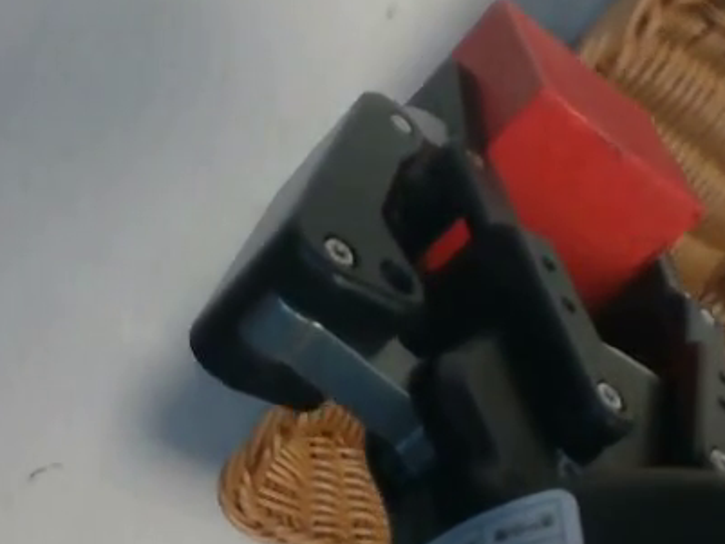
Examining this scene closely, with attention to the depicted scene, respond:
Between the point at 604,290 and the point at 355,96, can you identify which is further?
the point at 355,96

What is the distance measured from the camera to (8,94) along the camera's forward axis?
1.242 ft

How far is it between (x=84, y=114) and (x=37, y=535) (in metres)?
0.214

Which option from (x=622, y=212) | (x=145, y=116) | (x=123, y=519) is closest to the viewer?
(x=622, y=212)

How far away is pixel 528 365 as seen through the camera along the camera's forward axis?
15.1cm

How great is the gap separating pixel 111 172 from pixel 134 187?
0.034ft

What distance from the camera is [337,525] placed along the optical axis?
47.0cm

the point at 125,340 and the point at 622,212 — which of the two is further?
the point at 125,340

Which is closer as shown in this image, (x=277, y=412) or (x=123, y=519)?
(x=277, y=412)

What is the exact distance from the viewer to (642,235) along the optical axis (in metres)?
0.207

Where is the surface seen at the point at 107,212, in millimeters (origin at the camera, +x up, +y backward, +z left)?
(22, -413, 94)

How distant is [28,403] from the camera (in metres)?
0.456

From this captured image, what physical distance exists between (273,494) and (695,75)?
0.771ft

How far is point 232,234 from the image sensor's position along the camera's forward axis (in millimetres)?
432

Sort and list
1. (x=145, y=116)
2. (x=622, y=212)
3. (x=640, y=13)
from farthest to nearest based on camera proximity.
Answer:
(x=145, y=116), (x=640, y=13), (x=622, y=212)

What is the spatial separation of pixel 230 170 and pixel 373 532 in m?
0.177

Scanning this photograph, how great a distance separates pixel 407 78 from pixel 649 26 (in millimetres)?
94

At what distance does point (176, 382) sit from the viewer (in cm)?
46.8

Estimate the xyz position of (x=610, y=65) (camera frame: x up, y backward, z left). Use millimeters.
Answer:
(66, -356, -80)

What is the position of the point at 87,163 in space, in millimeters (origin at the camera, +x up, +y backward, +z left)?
(38, -400, 98)

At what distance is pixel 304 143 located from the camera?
1.364 ft

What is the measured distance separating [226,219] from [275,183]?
2.4 centimetres

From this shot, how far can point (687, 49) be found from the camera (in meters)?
0.417
